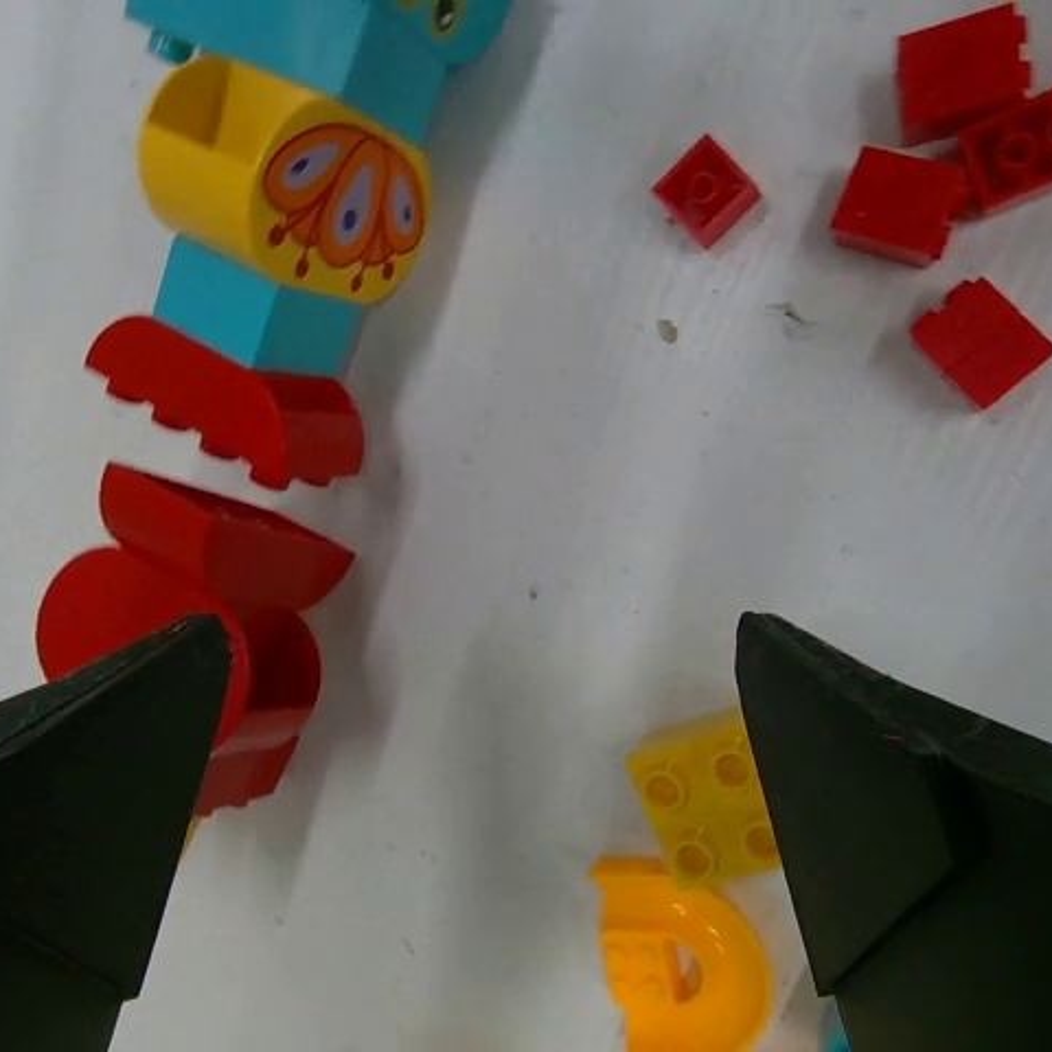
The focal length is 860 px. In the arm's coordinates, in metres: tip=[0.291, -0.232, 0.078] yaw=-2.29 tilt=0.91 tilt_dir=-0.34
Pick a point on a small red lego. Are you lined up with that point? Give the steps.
Small red lego: pixel (709, 196)
Where the gripper would land if it went straight down: (596, 590)
Error right in the image ≈ 0.030 m
Error up in the image ≈ 0.084 m
Image right, in the arm's axes = (cos(yaw), sin(yaw)) = (cos(-2.29), sin(-2.29)) = (-0.659, -0.752)
Image up, in the arm's axes = (-sin(yaw), cos(yaw)) = (0.752, -0.659)
Move = error right × image right + error up × image up = 0.030 × (-0.659, -0.752) + 0.084 × (0.752, -0.659) = (0.043, -0.078) m
Goal = tip + move = (0.291, -0.232) + (0.043, -0.078) = (0.334, -0.310) m
Distance to move = √(0.043² + (-0.078)²) = 0.089 m
Lined up (within 0.02 m)? 0.089 ≥ 0.02, so no
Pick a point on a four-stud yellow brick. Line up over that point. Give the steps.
Four-stud yellow brick: pixel (693, 768)
Where the gripper would land if it went straight down: (596, 590)
Error right in the image ≈ 0.028 m
Error up in the image ≈ -0.035 m
Image right, in the arm's axes = (cos(yaw), sin(yaw)) = (cos(-2.29), sin(-2.29)) = (-0.659, -0.752)
Image up, in the arm's axes = (-sin(yaw), cos(yaw)) = (0.752, -0.659)
Move = error right × image right + error up × image up = 0.028 × (-0.659, -0.752) + (-0.035) × (0.752, -0.659) = (-0.045, 0.002) m
Goal = tip + move = (0.291, -0.232) + (-0.045, 0.002) = (0.246, -0.230) m
Distance to move = √((-0.045)² + 0.002²) = 0.045 m
Already lined up (within 0.02 m)? 0.045 ≥ 0.02, so no
